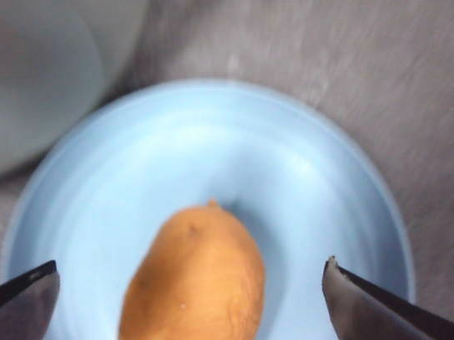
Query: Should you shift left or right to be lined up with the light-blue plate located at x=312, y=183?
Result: Right.
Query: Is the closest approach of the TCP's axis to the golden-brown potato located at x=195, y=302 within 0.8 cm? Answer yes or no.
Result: No.
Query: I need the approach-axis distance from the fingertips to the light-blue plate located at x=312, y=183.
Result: 3 in.
